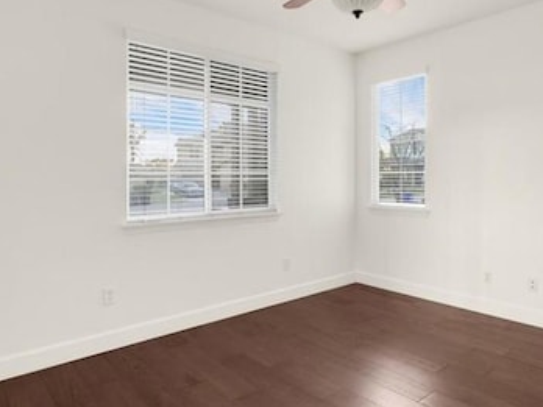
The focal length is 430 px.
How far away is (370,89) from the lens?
194 inches

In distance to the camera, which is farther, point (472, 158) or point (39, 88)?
point (472, 158)

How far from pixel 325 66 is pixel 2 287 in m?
3.65

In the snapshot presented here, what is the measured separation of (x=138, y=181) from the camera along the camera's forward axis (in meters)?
3.47

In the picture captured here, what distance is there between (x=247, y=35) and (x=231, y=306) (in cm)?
254

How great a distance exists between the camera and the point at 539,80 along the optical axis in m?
3.50

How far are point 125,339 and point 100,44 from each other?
2.21 m

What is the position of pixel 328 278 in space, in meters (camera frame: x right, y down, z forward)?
(0.67, 0.85, 4.91)

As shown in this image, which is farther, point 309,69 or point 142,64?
point 309,69

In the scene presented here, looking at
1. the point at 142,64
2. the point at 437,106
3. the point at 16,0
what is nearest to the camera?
the point at 16,0

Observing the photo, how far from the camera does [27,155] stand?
2925mm

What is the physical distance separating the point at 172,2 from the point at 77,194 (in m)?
1.74

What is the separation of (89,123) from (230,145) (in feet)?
4.20

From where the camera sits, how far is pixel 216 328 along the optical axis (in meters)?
3.72

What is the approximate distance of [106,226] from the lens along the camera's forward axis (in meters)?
3.29

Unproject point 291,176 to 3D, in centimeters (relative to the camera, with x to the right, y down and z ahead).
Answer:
(22, -28, 448)

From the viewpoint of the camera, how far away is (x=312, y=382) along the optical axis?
272cm

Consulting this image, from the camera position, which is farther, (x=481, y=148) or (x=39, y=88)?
(x=481, y=148)

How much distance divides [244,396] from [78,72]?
8.04 feet

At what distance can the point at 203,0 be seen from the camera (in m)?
3.58

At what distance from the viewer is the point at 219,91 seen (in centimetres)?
392

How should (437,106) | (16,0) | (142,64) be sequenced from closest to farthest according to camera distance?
1. (16,0)
2. (142,64)
3. (437,106)

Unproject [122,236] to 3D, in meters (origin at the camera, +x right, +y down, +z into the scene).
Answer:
(-1.13, 0.25, 3.37)
